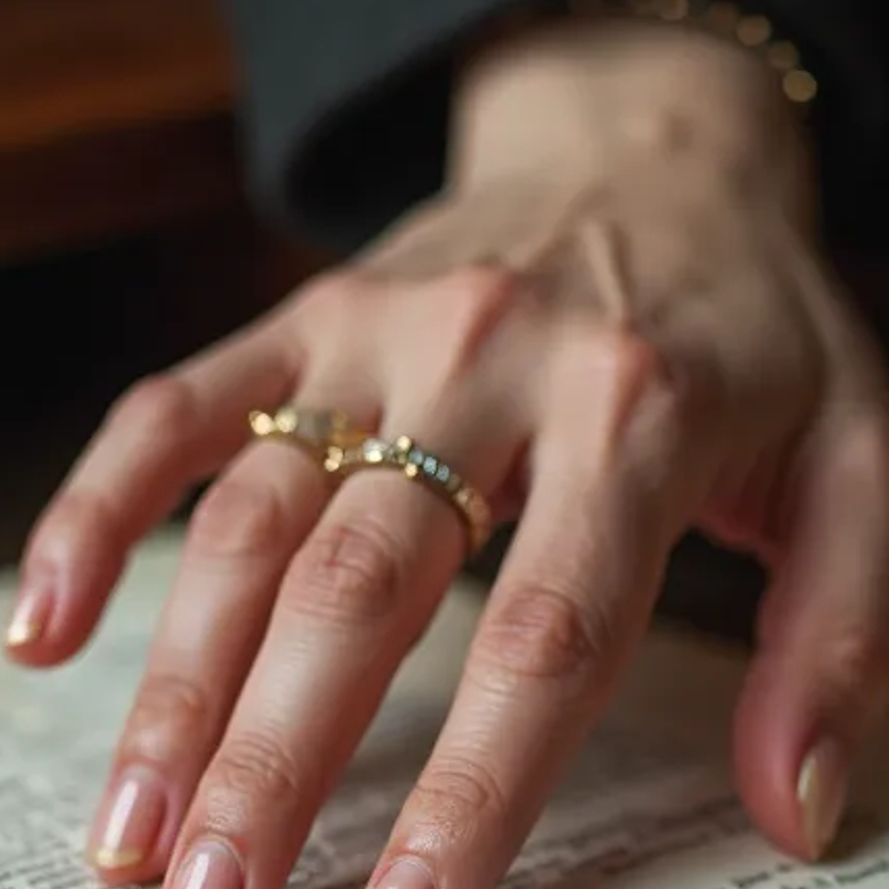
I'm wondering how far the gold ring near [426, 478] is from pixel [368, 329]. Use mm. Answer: 34
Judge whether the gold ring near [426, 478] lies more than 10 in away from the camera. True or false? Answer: true
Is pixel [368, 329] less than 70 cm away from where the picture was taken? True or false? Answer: true
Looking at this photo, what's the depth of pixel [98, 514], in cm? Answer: 50.9
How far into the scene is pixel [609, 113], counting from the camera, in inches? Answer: 22.6
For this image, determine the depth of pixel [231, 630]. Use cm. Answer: 49.0
